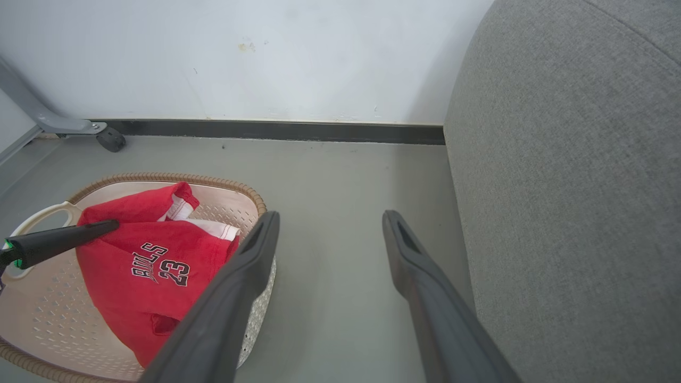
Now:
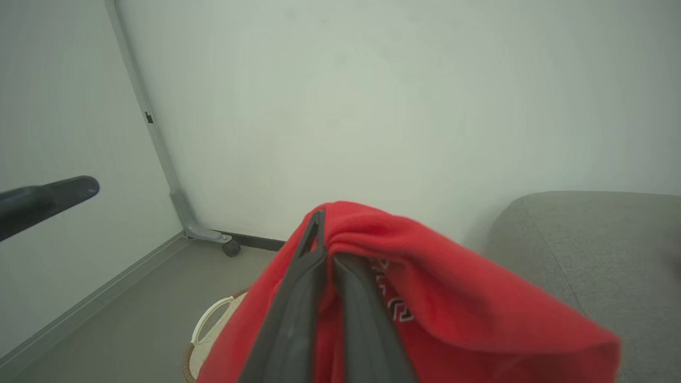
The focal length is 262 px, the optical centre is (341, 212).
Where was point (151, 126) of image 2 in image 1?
out of view
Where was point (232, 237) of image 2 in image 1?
[107, 124]
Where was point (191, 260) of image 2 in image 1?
[64, 164]
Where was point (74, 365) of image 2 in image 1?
out of view
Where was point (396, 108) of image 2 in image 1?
out of view
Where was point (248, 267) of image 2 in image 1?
[139, 162]
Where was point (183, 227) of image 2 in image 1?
[34, 121]
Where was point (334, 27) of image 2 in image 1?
out of view
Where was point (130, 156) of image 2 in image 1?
out of view
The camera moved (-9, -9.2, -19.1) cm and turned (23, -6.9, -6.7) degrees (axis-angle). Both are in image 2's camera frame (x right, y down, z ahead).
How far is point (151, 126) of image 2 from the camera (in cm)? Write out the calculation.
Same point in image 1: out of view, so can't triangulate
Depth by eye ~ 80.5 cm
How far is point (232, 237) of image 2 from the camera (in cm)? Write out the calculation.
Same point in image 1: (107, 124)
Lens distortion: too large to triangulate
Depth by eye ~ 91.8 cm
